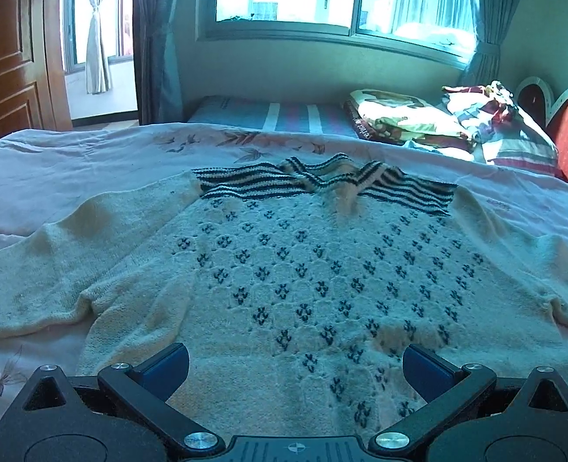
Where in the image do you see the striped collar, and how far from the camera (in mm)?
(323,180), 383 mm

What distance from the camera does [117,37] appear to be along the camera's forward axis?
2.781 metres

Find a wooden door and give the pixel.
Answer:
[0, 53]

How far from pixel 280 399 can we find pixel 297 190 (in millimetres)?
236

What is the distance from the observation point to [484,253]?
11.38 inches

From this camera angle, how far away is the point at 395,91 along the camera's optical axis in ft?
5.696

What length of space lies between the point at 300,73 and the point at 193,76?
0.605 meters

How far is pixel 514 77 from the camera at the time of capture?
60.11 inches

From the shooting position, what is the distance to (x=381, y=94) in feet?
5.326

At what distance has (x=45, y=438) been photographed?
0.151 ft

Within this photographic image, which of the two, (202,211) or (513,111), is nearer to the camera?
(202,211)

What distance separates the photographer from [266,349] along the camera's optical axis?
20.1cm

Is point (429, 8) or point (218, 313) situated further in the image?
point (429, 8)

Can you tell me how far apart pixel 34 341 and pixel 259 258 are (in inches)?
7.80

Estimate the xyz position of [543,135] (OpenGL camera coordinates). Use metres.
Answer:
(1.192, 0.489, -1.125)

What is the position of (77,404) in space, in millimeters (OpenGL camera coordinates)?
(-53, -41, -62)

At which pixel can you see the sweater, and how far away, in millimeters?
[319, 272], 259 millimeters

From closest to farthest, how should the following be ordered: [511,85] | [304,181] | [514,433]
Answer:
[514,433], [304,181], [511,85]

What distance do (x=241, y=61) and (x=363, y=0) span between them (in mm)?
807

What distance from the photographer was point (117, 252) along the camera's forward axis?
262 millimetres
